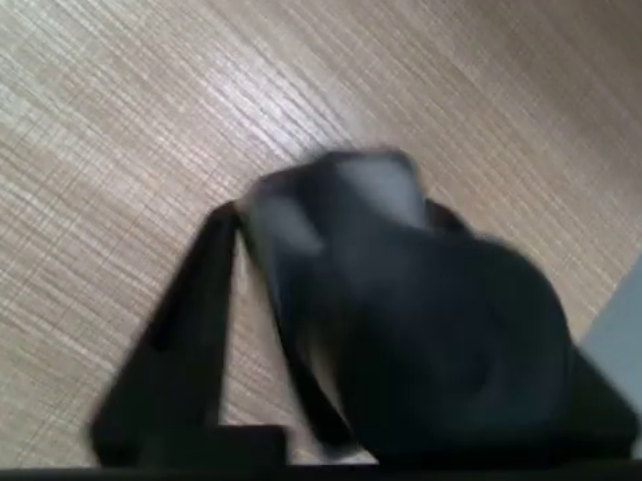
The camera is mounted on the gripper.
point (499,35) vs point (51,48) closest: point (51,48)
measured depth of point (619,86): 24 cm
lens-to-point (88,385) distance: 18 cm
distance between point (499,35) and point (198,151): 16 cm
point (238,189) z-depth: 19 cm
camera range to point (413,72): 21 cm
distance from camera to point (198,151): 18 cm
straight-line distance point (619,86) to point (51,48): 28 cm
